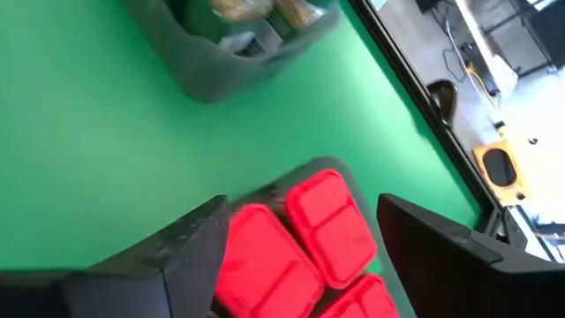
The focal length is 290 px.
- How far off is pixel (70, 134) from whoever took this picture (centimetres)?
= 19.4
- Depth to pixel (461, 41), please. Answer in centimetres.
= 255.1
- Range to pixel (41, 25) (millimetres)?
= 204
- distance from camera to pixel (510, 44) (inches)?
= 102.8
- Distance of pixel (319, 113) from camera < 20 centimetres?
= Nope.
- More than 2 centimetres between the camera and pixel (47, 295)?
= Yep.
